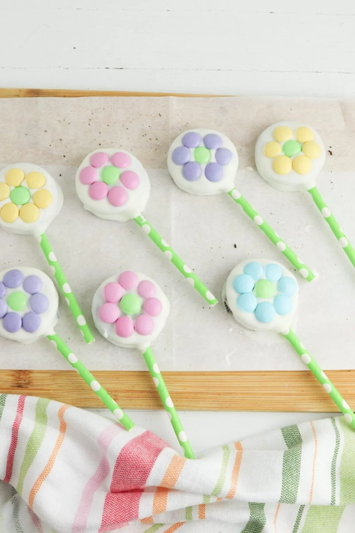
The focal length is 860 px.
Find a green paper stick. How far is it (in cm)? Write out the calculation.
Location: (167, 402)
Endpoints: (146, 349), (191, 458)
Size in the image = sqrt((191 - 146)**2 + (458 - 349)**2) = 118 px
Actual size ~ 8.0 cm
Distance from the camera = focal length * actual size / size in the image = 860 * 8.0 / 118 = 58.3 cm
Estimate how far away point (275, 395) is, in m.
0.60
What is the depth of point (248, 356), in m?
0.61
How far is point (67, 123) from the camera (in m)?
0.64
